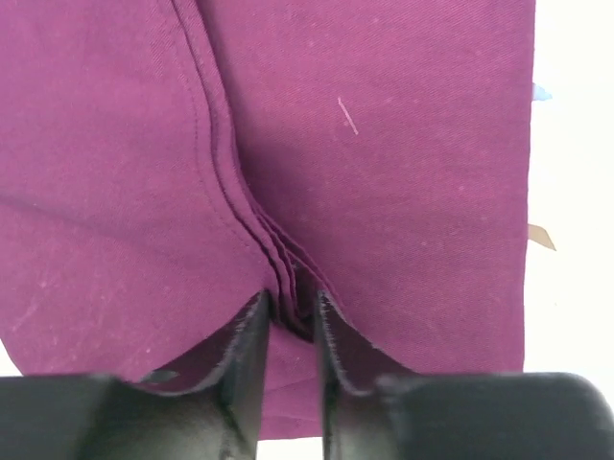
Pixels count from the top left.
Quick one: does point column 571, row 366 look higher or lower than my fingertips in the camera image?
Lower.
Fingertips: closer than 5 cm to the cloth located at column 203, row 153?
Nope.
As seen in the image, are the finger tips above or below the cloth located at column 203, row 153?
Below.
